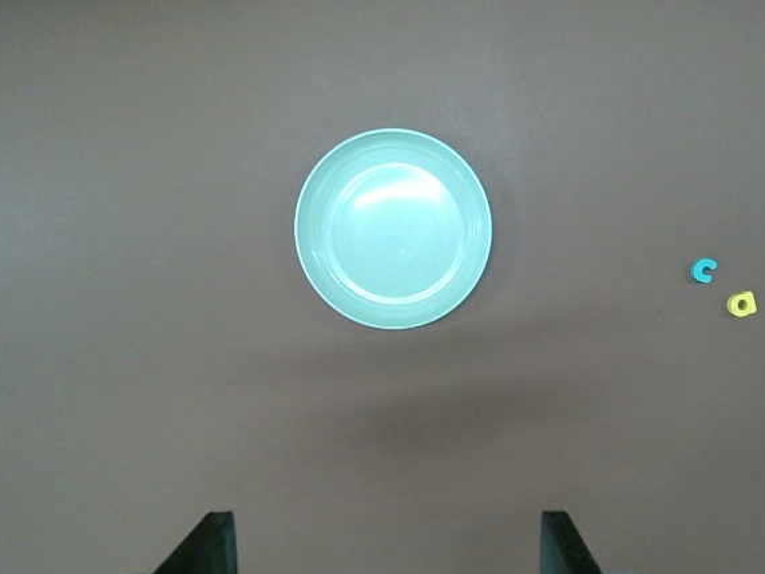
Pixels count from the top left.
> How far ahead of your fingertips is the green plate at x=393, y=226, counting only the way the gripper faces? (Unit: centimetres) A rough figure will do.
About 38 centimetres.
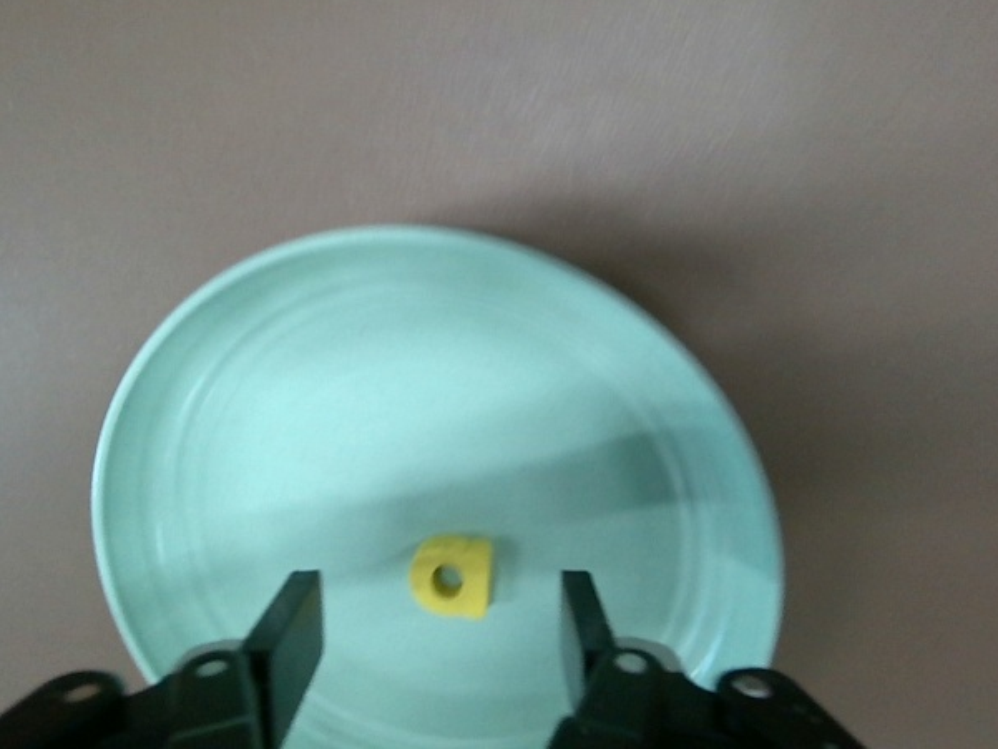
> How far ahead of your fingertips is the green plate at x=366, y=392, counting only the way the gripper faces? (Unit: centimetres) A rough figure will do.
About 3 centimetres.
